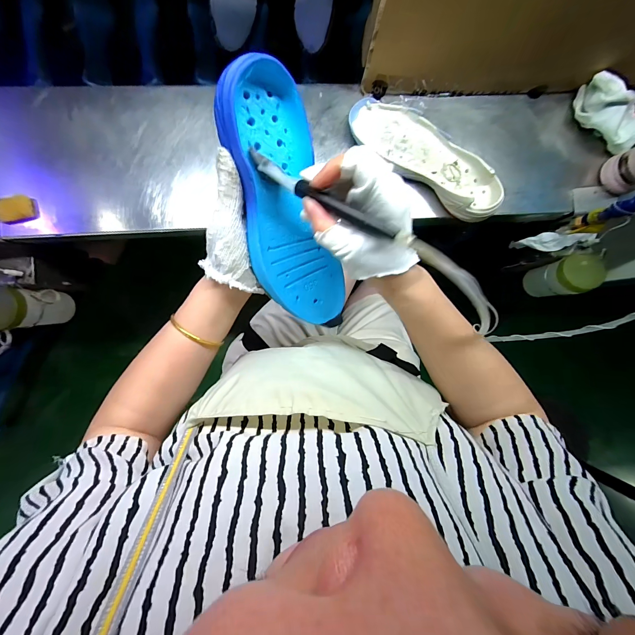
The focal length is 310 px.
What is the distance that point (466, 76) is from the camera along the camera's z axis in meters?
0.517

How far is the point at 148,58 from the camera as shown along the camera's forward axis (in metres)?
0.558

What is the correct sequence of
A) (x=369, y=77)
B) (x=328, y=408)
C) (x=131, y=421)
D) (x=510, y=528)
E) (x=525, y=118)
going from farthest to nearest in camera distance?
(x=525, y=118) > (x=369, y=77) > (x=131, y=421) > (x=328, y=408) > (x=510, y=528)

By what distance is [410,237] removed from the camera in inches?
8.97

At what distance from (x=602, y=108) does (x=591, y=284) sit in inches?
11.85

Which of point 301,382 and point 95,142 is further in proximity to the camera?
point 95,142

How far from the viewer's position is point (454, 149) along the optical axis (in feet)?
1.722

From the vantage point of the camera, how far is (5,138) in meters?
0.494

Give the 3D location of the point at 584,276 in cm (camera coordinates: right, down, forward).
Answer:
(52.2, -8.0, 60.9)

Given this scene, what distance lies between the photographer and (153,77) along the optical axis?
552 millimetres

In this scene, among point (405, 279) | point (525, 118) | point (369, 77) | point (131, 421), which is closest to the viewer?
point (405, 279)

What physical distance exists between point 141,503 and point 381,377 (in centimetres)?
20.1

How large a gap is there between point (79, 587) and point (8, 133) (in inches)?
26.06

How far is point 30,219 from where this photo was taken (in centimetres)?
50.3

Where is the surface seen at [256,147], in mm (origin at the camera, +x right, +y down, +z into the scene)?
(-55, -154, 283)

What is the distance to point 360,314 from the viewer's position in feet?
2.262

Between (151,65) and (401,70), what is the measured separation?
1.435ft

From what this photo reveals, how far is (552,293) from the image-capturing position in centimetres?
63.6

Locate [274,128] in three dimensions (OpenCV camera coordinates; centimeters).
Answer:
(-4.0, -17.4, 28.6)

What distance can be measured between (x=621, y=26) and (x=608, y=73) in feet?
0.221

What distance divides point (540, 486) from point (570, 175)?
2.028ft

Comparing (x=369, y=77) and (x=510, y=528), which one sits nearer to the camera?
(x=510, y=528)

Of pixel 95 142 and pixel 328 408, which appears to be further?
pixel 95 142
